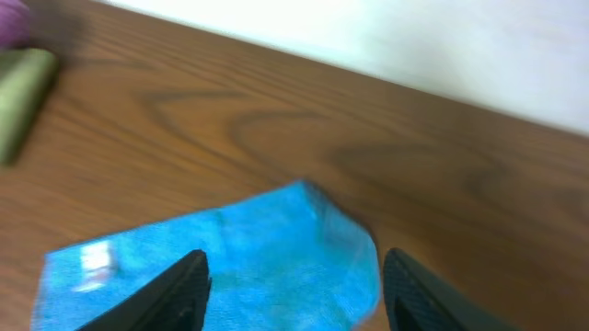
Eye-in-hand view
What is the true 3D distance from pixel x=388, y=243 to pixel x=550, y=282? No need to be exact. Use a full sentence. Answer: The Euclidean distance from pixel x=388, y=243 to pixel x=550, y=282 measures 14 cm.
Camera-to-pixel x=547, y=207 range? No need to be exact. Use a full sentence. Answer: The camera is separated from pixel x=547, y=207 by 28 cm.
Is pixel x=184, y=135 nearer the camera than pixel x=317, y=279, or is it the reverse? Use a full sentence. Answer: Comparing how far pixel x=184, y=135 and pixel x=317, y=279 are from the camera, the nearer is pixel x=317, y=279.
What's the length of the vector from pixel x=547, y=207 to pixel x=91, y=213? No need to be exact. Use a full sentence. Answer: Pixel x=547, y=207 and pixel x=91, y=213 are 43 cm apart.
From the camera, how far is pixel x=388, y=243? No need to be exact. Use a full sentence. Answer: Relative to the camera, pixel x=388, y=243 sits at a depth of 27 cm.
